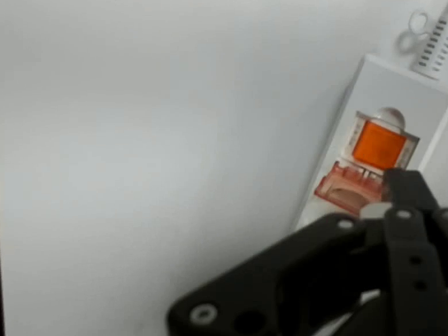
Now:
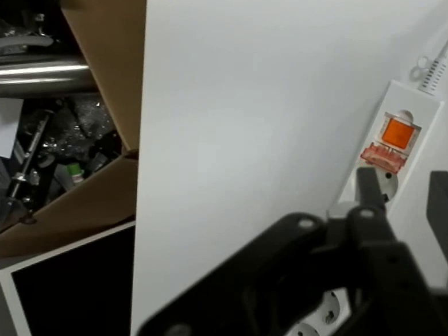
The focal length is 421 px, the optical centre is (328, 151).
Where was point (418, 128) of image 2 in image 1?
[413, 139]
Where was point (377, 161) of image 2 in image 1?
[344, 194]
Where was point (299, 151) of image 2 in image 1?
[225, 169]
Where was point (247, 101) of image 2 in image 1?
[140, 90]
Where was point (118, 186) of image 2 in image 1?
hidden
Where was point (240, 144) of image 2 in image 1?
[136, 157]
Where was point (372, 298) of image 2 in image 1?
on the gripper
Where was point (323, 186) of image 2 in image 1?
[263, 222]
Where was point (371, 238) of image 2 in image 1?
on the gripper
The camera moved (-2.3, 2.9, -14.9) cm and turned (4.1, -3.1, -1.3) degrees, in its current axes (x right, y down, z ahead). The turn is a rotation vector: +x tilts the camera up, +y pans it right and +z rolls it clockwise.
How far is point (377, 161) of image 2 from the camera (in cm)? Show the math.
Same point in image 1: (344, 194)
Lens distortion: small
Corrected for the turn = (344, 194) rotated by (-4.1, 3.1, 1.3) degrees = (366, 226)
Parallax in y = 226 - 161 = 65 px
Pixels from centre = 226 - 151 = 75 px
Depth = (focal length * move down - pixels from centre * move ahead) / parallax = (421 * 2.9 - 75 * (-14.9)) / 65 = (1220.9 - (-1117.5)) / 65 = 2338.4 / 65 = 36.0 cm
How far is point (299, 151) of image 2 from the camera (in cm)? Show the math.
Same point in image 1: (225, 169)
Lens distortion: small
Corrected for the turn = (225, 169) rotated by (-4.1, 3.1, 1.3) degrees = (248, 197)
Parallax in x = 248 - 299 = -51 px
Pixels from centre = 248 - 328 = -80 px
Depth = (focal length * move right - pixels from centre * move ahead) / parallax = (421 * (-2.3) - (-80) * (-14.9)) / (-51) = (-968.3 - 1192) / (-51) = -2160.3 / (-51) = 42.4 cm
